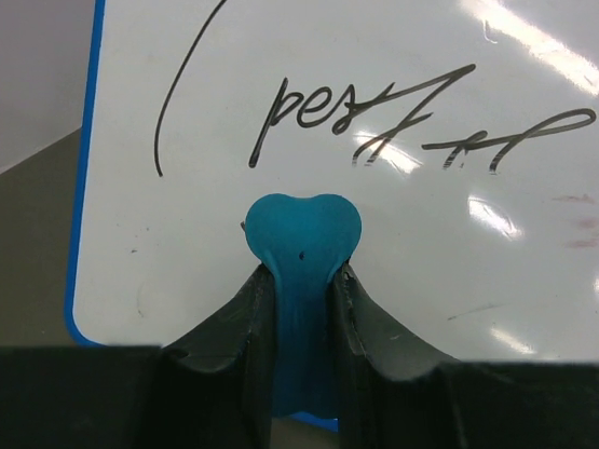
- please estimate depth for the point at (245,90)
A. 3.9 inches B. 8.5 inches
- B. 8.5 inches
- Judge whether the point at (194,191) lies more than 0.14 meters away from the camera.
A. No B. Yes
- B. Yes
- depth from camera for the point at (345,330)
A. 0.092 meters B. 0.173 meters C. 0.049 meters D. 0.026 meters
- A. 0.092 meters
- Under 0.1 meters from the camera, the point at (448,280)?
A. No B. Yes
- A. No
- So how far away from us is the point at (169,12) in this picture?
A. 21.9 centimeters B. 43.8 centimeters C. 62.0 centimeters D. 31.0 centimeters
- A. 21.9 centimeters
